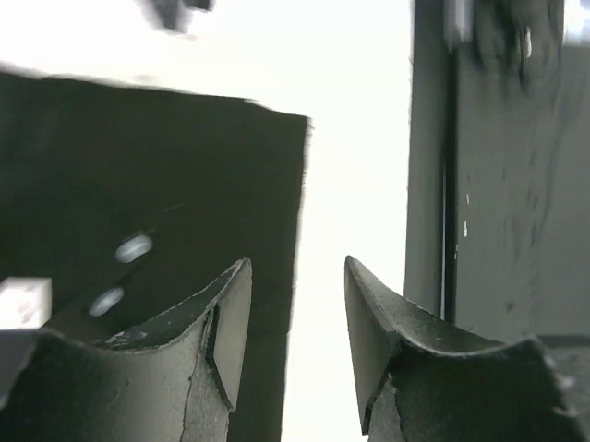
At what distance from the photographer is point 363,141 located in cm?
26.9

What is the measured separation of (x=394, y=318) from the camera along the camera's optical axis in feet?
0.283

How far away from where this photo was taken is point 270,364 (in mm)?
226

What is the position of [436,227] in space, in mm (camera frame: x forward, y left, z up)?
(268, -105, -5)

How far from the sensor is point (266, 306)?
229 mm

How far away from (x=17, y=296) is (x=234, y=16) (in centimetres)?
23.9

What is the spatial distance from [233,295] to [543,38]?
0.315m

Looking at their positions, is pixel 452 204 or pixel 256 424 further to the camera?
pixel 452 204

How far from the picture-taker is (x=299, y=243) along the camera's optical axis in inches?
10.24

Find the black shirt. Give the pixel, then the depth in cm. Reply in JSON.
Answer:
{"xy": [138, 166], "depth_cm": 23.3}

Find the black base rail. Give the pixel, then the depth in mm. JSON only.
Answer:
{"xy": [499, 203], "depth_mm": 267}

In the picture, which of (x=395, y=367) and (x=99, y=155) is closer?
(x=395, y=367)

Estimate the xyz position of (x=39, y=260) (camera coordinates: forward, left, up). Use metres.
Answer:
(0.217, 0.153, -0.024)

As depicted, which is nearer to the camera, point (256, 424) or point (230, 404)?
point (230, 404)

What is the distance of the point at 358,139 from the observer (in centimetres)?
26.9

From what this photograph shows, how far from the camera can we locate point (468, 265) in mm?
264

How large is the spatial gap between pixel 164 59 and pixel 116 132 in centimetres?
7.1

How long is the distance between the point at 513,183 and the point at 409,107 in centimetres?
9.7

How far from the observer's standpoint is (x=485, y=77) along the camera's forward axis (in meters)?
0.275
